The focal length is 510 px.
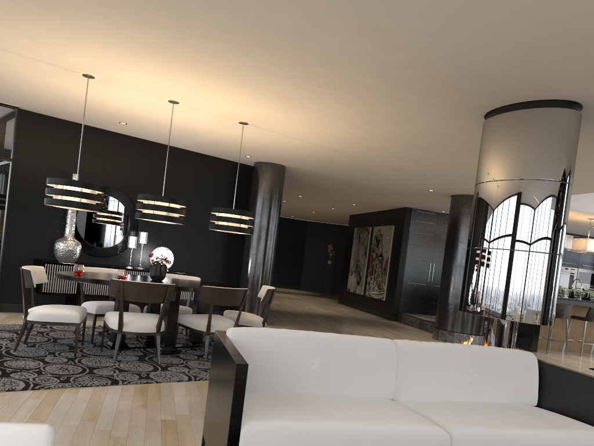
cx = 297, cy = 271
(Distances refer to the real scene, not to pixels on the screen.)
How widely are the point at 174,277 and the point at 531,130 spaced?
442 cm

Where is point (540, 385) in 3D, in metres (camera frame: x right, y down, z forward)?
(1.49, 0.69, 3.13)

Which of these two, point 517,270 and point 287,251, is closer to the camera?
point 517,270

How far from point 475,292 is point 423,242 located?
7.93 meters

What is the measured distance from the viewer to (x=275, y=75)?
442 cm

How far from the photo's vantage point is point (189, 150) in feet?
27.3

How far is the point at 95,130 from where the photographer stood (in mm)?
7429

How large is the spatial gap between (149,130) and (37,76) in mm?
2049

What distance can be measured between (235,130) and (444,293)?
5.15m

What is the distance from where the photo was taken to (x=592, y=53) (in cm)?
331

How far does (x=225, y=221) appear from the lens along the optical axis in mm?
5919

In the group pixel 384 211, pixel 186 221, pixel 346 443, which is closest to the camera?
pixel 346 443

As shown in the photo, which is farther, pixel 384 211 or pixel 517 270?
pixel 384 211

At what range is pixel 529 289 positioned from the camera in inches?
166

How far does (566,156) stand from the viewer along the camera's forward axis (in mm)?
4176

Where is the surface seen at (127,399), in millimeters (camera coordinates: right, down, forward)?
(-1259, 950, 3812)

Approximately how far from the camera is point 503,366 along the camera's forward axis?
3.06 meters

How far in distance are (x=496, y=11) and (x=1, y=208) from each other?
21.0 ft

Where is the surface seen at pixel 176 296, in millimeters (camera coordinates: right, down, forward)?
(-1296, 262, 5512)

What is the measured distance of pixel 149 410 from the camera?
3.63m

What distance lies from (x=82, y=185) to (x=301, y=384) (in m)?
3.30

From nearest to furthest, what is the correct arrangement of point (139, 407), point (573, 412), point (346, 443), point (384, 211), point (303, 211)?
point (346, 443), point (573, 412), point (139, 407), point (384, 211), point (303, 211)

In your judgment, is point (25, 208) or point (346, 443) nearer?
point (346, 443)
